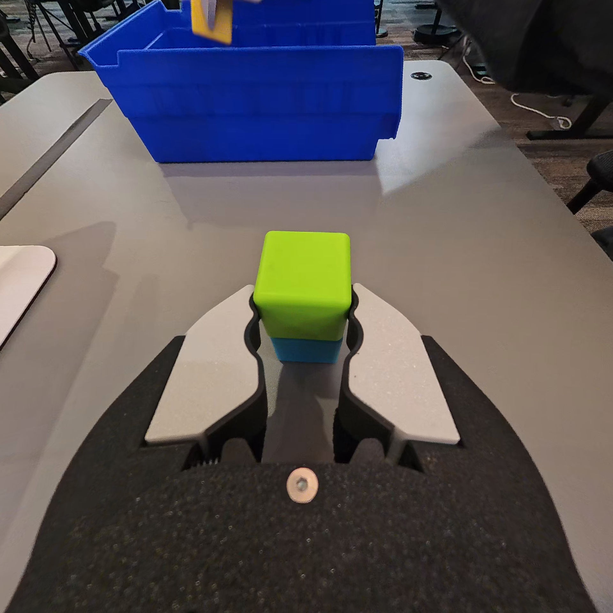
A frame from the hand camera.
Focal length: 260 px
Report the depth value at point <495, 175>.
(1) 0.613 m
(2) 0.288 m
(3) 0.420 m

(2)

Which is the more distant of the yellow cube at pixel <223, 30> and the light blue cube at pixel <306, 350>?
(1) the yellow cube
(2) the light blue cube

(1)

how much deeper in the frame is the grey table at pixel <448, 248> than the lime green cube at pixel <302, 282>
(1) 0.121 m
(2) 0.254 m

(1)

